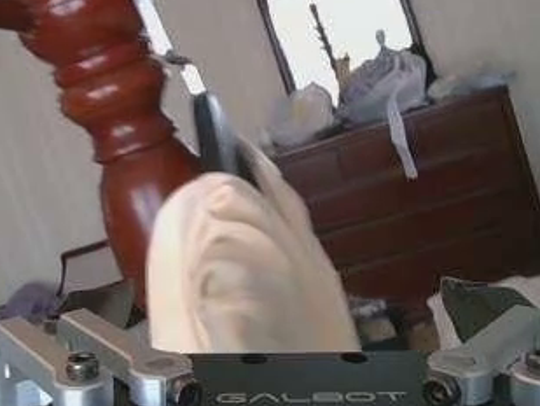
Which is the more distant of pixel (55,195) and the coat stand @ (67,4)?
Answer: pixel (55,195)
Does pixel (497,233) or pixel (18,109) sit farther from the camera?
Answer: pixel (18,109)
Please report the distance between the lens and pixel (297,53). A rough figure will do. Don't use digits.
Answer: three hundred thirty-three centimetres
